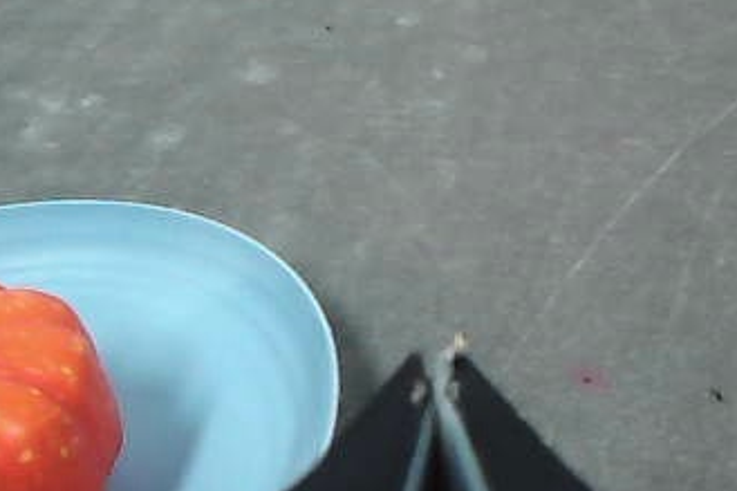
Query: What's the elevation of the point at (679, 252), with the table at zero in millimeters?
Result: About 0 mm.
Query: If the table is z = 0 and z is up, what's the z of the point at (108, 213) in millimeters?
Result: About 23 mm.
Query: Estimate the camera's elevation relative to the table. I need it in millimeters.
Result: About 215 mm.
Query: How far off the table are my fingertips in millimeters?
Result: About 119 mm.
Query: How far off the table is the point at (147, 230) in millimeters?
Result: About 20 mm.
